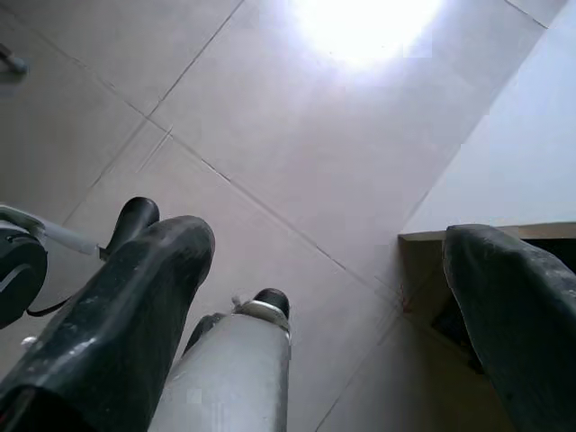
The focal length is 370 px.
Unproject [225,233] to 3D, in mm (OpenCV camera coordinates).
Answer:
(-113, 37, 645)

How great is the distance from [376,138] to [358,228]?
0.166 meters

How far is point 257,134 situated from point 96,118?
0.298m

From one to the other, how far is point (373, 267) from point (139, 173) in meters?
0.453

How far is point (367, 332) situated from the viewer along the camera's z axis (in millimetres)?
637

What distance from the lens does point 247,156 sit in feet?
2.139

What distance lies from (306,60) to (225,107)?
0.559 feet

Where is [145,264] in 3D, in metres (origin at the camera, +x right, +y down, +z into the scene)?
(-0.027, 0.010, 0.067)

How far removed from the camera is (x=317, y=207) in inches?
25.49

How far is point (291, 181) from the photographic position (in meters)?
0.650

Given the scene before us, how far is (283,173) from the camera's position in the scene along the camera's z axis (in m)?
0.650

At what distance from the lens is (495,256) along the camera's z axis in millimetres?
77

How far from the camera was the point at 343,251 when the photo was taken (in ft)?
2.112

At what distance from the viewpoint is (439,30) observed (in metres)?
0.664

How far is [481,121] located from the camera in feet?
2.126

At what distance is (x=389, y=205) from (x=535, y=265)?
59.5 cm

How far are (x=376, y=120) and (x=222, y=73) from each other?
0.960 feet

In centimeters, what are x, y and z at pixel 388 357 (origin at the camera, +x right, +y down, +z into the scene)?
(17.5, 25.5, 63.5)
